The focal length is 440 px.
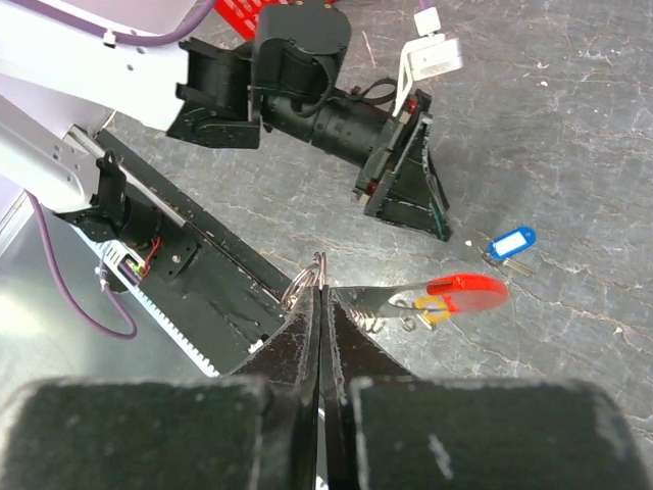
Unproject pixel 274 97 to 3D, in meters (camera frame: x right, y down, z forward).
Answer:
(-0.044, -0.126, 0.377)

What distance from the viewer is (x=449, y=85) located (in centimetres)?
53.6

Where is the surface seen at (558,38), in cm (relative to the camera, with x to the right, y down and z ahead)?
(26.8, -23.8, 50.2)

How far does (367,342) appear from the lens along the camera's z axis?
96 millimetres

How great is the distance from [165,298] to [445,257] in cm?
37.4

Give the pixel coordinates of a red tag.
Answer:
(467, 290)

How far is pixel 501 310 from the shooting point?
440 millimetres

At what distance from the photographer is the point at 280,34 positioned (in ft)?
1.025

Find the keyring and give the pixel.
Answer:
(512,242)

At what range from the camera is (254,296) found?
1.803ft

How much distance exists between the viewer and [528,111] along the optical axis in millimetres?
490

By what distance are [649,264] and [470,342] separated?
0.178 m

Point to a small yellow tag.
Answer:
(431, 305)

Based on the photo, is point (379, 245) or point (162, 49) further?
point (379, 245)

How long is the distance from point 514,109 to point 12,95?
2.478 feet

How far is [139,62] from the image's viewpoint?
327mm

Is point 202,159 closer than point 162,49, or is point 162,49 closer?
point 162,49

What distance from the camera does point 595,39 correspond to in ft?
1.593

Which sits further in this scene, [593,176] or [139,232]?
[139,232]

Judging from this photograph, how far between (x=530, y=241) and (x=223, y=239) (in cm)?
37.8
